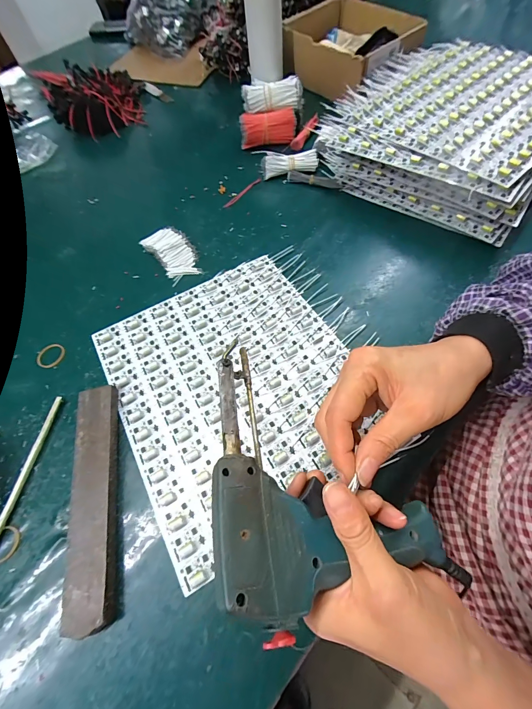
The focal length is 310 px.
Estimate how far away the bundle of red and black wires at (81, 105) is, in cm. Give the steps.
Endpoints: (31, 75), (141, 95)
Real size ≈ 23.6 cm
Apparent size = sqrt((141 - 31)^2 + (95 - 75)^2) = 112 px
Distance from the camera = focal length * real size / apparent size = 310 * 23.6 / 112 = 65.3 cm
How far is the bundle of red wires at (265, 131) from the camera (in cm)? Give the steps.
Endpoints: (240, 131), (297, 125)
Real size ≈ 9.8 cm
Apparent size = sqrt((297 - 240)^2 + (131 - 125)^2) = 57 px
Distance from the camera = focal length * real size / apparent size = 310 * 9.8 / 57 = 53.3 cm
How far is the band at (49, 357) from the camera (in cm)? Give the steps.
Endpoints: (36, 356), (65, 356)
Real size ≈ 3.3 cm
Apparent size = 65 - 36 = 29 px
Distance from the camera = focal length * real size / apparent size = 310 * 3.3 / 29 = 35.3 cm
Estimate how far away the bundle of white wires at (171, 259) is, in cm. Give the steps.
Endpoints: (158, 230), (195, 275)
Real size ≈ 8.1 cm
Apparent size = sqrt((195 - 158)^2 + (275 - 230)^2) = 58 px
Distance from the camera = focal length * real size / apparent size = 310 * 8.1 / 58 = 43.3 cm
